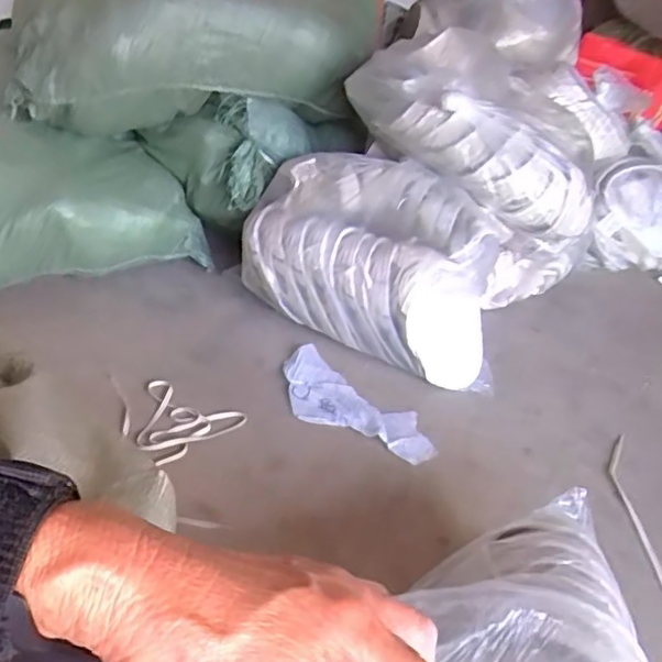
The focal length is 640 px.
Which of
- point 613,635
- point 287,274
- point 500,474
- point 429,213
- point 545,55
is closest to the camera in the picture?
point 613,635

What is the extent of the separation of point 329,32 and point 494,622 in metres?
1.174

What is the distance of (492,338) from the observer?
45.52 inches

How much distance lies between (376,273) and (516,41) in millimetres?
605

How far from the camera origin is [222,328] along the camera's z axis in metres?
1.203

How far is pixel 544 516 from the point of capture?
671mm

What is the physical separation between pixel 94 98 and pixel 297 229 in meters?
0.480

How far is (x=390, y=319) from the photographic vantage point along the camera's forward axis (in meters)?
1.013

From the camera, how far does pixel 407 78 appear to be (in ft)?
3.321

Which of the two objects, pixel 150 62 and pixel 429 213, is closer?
pixel 429 213

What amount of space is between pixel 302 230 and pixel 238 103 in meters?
0.388

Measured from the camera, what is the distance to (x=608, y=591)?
56.8cm

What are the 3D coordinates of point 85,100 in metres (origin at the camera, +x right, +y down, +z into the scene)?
(-0.456, -0.427, 1.182)

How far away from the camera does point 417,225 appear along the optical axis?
100.4 cm

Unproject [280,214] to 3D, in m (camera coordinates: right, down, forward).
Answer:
(-0.090, -0.208, 1.140)

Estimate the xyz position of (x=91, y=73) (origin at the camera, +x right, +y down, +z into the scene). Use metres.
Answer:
(-0.453, -0.489, 1.209)

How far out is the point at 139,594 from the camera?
7.22 inches

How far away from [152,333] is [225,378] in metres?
0.215

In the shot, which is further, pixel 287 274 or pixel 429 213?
pixel 287 274

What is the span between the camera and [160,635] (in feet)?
0.587

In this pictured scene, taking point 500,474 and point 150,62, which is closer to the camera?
point 500,474

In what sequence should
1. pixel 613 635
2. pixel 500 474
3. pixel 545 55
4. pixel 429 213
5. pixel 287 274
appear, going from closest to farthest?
pixel 613 635 → pixel 500 474 → pixel 429 213 → pixel 287 274 → pixel 545 55

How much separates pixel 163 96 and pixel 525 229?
73.9 cm
